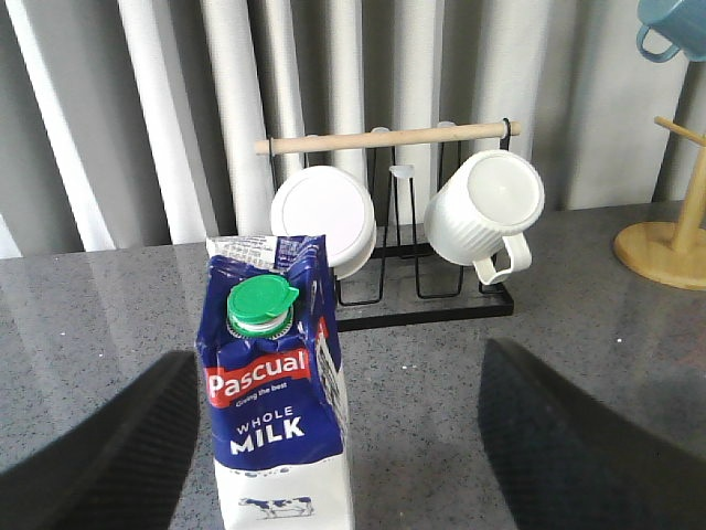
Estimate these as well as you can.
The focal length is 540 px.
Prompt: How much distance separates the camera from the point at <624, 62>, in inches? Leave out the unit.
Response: 23.9

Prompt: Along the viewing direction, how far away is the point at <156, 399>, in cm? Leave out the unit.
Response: 8.8

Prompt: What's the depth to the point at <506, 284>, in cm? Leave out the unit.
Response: 58.3

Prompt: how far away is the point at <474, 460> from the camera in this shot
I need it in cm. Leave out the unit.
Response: 39.8

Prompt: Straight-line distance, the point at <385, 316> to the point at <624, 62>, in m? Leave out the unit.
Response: 0.392

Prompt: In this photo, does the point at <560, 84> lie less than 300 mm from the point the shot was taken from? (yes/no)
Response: No.

